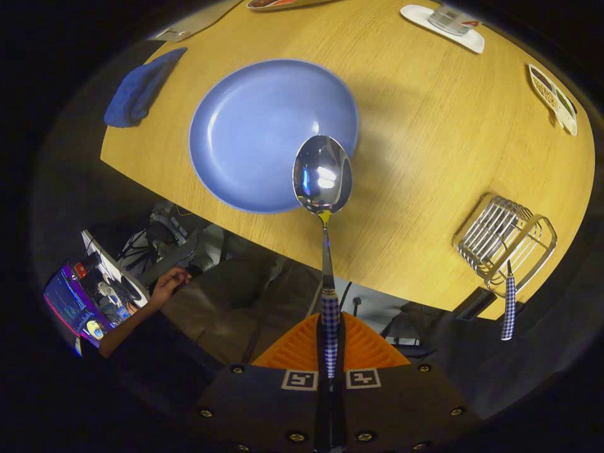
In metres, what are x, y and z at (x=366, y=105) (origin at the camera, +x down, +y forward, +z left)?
(-0.156, 0.184, -0.065)

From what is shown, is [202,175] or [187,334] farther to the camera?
[187,334]

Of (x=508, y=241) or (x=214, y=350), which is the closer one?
(x=508, y=241)

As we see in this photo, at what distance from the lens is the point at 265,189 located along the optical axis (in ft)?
0.79

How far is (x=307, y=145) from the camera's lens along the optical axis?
0.15 m

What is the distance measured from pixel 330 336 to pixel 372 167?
0.20 meters

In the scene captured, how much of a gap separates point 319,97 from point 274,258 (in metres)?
0.58

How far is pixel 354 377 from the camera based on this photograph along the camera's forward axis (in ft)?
0.19

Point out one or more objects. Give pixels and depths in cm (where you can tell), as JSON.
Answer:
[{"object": "glass", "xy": [447, 24]}, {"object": "blue cloth", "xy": [139, 91]}, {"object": "blue plate", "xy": [240, 126], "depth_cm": 21.7}, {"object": "steel spoon", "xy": [323, 173], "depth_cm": 15.4}, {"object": "wire cutlery holder", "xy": [507, 242]}, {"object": "small card", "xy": [553, 97]}]

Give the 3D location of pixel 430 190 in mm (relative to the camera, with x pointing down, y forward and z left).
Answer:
(-51, 205, -149)

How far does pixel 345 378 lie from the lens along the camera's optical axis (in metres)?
0.06

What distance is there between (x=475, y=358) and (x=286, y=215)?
1099 mm

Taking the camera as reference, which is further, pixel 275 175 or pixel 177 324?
pixel 177 324

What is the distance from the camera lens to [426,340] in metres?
0.90

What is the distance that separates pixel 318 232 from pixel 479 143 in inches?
9.85

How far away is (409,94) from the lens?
16.3 centimetres

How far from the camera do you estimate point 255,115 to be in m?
0.21

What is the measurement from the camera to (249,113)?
20.9 cm
